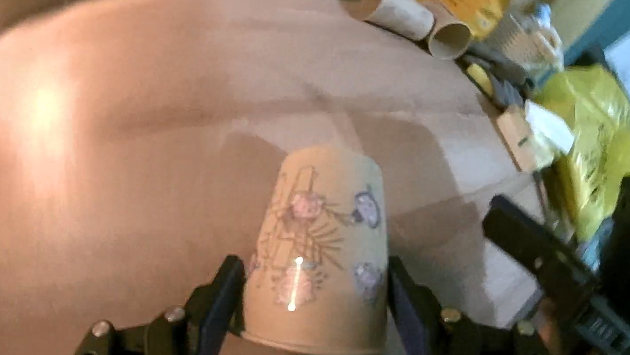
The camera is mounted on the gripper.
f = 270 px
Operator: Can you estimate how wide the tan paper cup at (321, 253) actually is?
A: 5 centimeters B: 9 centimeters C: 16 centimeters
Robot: A
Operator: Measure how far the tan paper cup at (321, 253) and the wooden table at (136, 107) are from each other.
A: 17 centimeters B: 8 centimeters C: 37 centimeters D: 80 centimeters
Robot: A
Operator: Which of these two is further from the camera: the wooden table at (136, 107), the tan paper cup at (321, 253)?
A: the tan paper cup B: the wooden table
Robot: B
